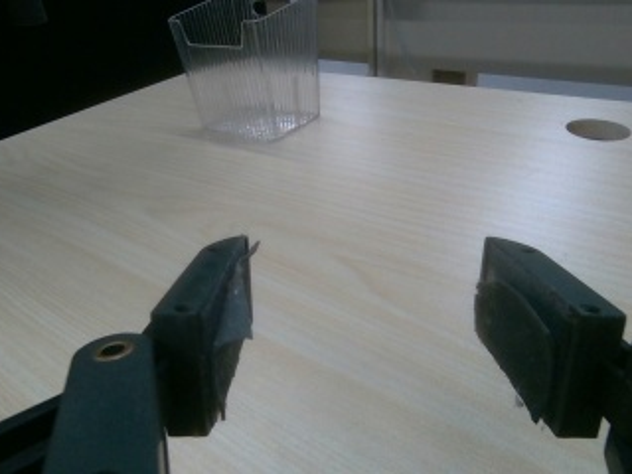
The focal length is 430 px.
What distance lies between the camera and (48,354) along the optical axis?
0.22m

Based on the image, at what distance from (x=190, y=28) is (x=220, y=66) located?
0.06 meters

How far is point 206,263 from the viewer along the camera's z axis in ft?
0.28

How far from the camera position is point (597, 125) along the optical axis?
1.235 feet

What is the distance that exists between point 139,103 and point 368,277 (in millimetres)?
427

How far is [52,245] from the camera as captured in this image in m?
0.30

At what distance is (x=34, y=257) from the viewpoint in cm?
28.7

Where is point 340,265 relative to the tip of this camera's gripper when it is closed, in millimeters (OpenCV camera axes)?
(3, 10, 141)

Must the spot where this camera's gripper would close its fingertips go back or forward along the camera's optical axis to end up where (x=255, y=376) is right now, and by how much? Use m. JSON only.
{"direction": "forward", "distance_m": 0.084}

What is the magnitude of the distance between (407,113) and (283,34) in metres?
0.15

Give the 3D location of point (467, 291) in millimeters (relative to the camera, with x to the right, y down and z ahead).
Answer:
(80, 29, 226)

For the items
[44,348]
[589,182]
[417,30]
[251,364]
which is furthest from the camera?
[417,30]

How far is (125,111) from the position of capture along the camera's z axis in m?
0.52

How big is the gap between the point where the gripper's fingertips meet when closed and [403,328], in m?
0.11

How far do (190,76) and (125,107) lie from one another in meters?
0.16

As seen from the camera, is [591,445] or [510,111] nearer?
[591,445]

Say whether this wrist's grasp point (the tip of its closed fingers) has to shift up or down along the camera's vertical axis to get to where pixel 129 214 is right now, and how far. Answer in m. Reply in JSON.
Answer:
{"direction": "up", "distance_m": 0.023}

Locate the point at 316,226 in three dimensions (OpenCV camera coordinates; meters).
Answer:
(0.001, -0.007, 0.287)

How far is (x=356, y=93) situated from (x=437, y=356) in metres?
0.38

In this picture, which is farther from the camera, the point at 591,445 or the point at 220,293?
the point at 591,445

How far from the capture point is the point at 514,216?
27.6 cm

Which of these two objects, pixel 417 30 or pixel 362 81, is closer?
pixel 362 81

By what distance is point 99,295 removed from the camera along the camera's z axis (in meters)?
0.25

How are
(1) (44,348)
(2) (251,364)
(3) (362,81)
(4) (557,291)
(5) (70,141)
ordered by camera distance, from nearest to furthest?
(4) (557,291) < (2) (251,364) < (1) (44,348) < (5) (70,141) < (3) (362,81)

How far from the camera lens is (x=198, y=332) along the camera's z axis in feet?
0.22

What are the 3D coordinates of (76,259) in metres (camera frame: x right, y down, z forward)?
(-0.156, 0.015, 0.282)

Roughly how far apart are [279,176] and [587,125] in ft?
0.92
